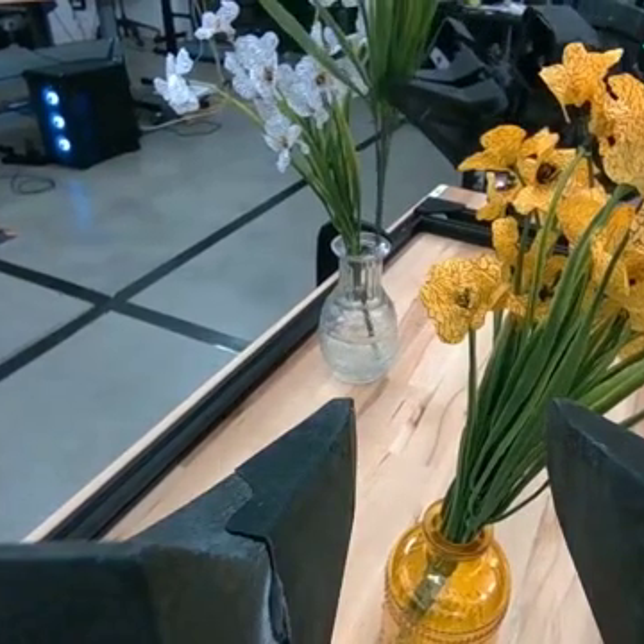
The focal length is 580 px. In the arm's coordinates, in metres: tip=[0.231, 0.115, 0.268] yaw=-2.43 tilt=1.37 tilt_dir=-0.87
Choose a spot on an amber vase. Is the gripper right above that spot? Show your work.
Amber vase: pixel (449, 576)
Where the gripper would land: below the picture
Error right in the picture ≈ 0.026 m
Error up in the picture ≈ 0.087 m
Picture right, in the arm's axes = (cos(yaw), sin(yaw)) = (cos(-2.43), sin(-2.43)) = (-0.757, -0.653)
Picture up, in the arm's axes = (-sin(yaw), cos(yaw)) = (0.653, -0.757)
Move = error right * picture right + error up * picture up = 0.026 * (-0.757, -0.653) + 0.087 * (0.653, -0.757) = (0.037, -0.083) m
Target = tip + move = (0.231, 0.115) + (0.037, -0.083) = (0.268, 0.032) m
Distance to move = sqrt(0.037^2 + (-0.083)^2) = 0.091 m
Lined up (within 0.02 m)? 0.091 >= 0.02, so no
